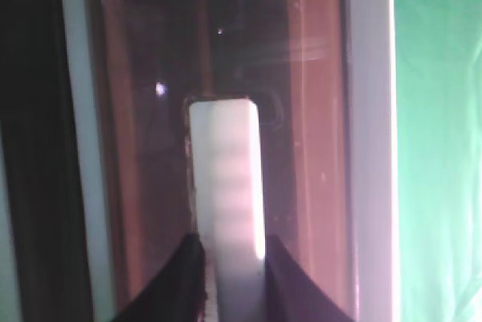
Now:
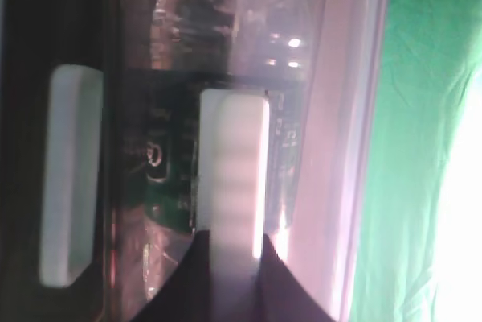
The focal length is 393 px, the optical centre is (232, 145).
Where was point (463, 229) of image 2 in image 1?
out of view
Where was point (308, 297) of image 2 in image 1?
on the gripper
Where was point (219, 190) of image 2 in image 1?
moved
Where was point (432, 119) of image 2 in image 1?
[460, 96]
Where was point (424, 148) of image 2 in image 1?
[455, 132]
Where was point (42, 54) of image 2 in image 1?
out of view
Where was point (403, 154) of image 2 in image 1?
[430, 142]
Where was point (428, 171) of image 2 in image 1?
[463, 158]
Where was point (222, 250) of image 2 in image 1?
moved
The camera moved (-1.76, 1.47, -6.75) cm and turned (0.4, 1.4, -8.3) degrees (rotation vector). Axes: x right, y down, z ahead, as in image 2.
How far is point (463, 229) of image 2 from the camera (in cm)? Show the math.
In image 1: out of view, so can't triangulate
Depth ≈ 41.9 cm
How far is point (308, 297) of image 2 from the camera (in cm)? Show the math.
In image 1: it moves with the camera, so can't triangulate
Depth ≈ 8.3 cm
